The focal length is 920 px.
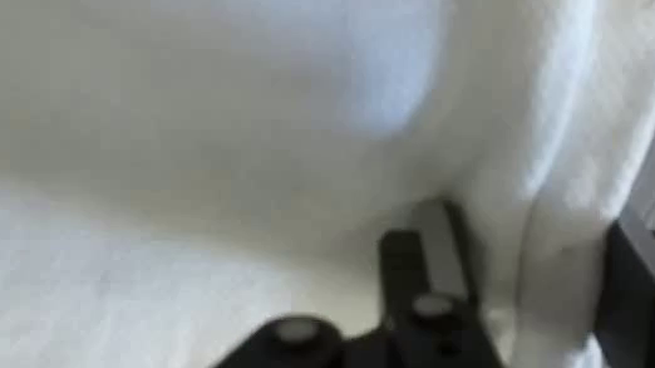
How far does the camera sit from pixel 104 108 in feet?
0.527

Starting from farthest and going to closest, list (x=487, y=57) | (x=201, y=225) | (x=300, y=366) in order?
(x=201, y=225)
(x=487, y=57)
(x=300, y=366)

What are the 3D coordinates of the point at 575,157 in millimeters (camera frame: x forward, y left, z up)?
(154, -42, 4)

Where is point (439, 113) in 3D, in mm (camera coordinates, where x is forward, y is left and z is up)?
(157, -19, 12)

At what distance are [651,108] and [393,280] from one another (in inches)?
2.04

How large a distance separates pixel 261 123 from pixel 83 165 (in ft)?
0.110

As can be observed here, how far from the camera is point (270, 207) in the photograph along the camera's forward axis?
168 mm

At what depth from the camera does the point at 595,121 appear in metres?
0.152

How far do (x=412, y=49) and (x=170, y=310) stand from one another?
0.070 metres

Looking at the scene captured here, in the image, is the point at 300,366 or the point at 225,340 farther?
the point at 225,340

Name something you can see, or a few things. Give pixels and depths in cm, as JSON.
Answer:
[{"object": "folded white towel", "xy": [49, 86], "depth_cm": 15.9}]

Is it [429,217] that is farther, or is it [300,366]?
[429,217]

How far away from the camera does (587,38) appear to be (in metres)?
0.147

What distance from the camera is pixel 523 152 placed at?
15.4 centimetres

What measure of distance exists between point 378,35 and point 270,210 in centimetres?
3.9

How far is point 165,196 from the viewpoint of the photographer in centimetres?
16.9

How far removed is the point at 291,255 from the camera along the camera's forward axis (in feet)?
0.567

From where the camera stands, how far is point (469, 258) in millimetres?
163
